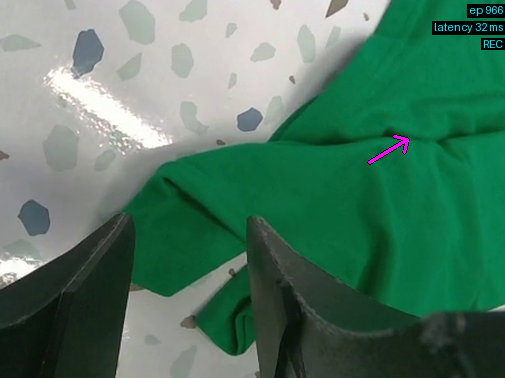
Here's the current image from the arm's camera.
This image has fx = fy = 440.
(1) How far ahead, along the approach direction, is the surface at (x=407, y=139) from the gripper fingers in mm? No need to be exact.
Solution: 92
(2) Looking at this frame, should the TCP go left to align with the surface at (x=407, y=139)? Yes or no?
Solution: No.
